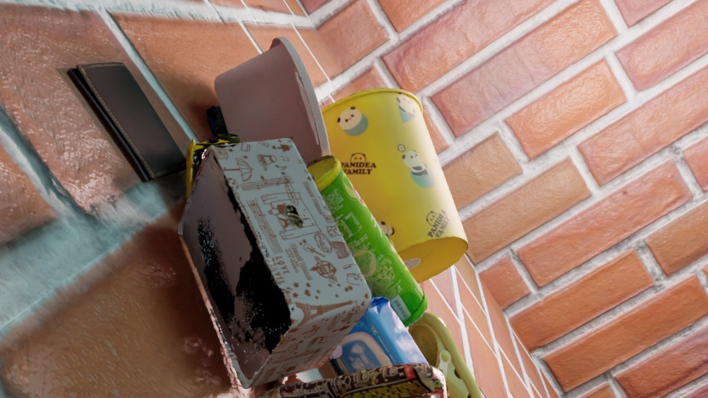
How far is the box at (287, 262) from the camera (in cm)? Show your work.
Edge pixels: (223, 144), (316, 368)
Physical size: about 22.2 cm
Size in pixels = sqrt((316 - 223)^2 + (368 - 144)^2) = 243 px
Focal length: about 750 px
Depth = focal length * physical size / size in pixels = 750 * 22.2 / 243 = 68.5 cm
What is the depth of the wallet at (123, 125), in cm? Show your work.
Edge pixels: (92, 63), (170, 174)
Physical size: about 13.0 cm
Size in pixels = sqrt((170 - 92)^2 + (174 - 63)^2) = 136 px
Depth = focal length * physical size / size in pixels = 750 * 13.0 / 136 = 71.7 cm
